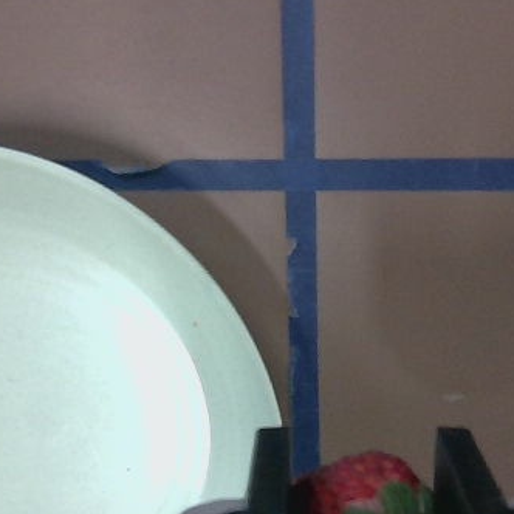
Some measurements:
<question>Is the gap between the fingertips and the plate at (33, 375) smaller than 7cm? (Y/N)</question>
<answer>N.</answer>
